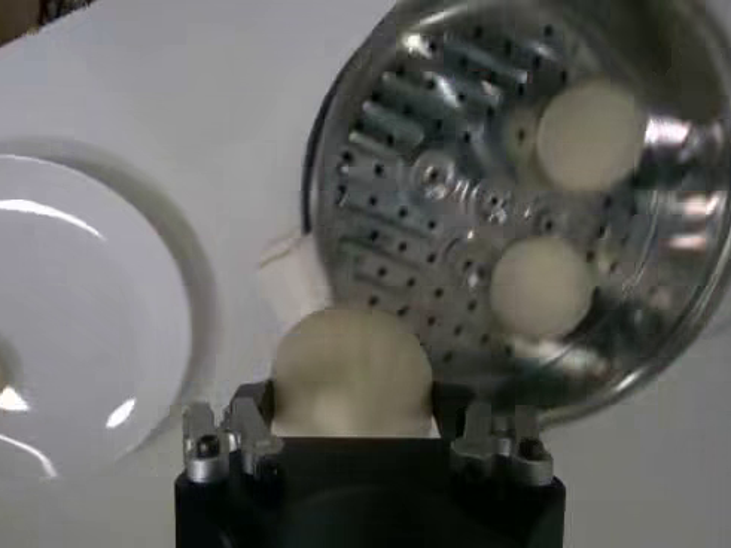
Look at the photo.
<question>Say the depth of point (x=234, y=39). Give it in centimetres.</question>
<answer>Looks like 45 centimetres.</answer>
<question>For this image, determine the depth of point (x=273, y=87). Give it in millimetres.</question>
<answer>Somewhere near 468 millimetres.</answer>
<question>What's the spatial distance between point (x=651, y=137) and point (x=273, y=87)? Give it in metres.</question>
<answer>That's roughly 0.33 metres.</answer>
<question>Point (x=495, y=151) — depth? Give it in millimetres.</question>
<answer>371 millimetres or so.</answer>
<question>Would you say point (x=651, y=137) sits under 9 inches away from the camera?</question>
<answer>no</answer>
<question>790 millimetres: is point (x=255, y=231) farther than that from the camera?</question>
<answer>no</answer>
